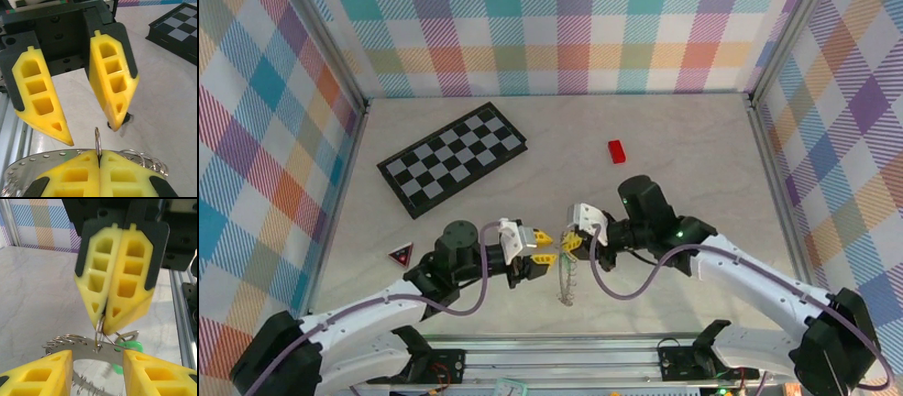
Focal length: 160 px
**Question:** Still short of the plate at (86,351) after the jaws advance 30 mm straight ahead? (Y/N)
**Answer:** N

**Question:** Give the lateral move that would center the gripper on the plate at (86,351). Report lengths in mm. Number only. Count right as positive.
**Answer:** -7

